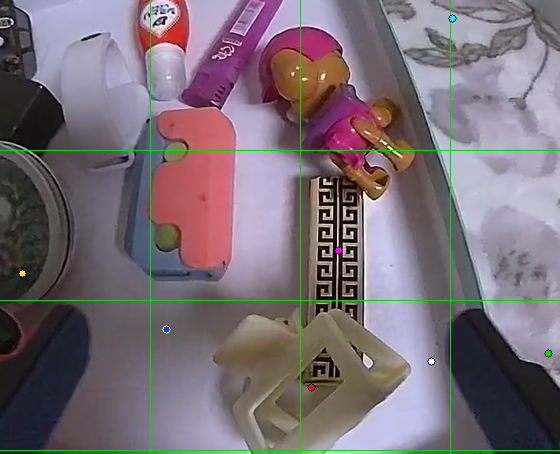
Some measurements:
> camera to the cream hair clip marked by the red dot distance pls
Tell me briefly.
About 6.4 inches.
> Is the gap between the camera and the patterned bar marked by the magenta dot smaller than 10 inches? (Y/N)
Y
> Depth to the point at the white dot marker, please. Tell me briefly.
6.9 inches or so.
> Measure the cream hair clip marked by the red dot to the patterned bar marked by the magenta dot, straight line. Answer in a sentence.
It's about 2.0 inches.
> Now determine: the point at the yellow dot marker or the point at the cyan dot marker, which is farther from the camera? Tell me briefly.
The point at the cyan dot marker.
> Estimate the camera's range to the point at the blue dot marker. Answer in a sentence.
It's 7.3 inches away.
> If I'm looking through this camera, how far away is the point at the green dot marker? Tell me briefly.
Roughly 6.8 inches from the viewpoint.
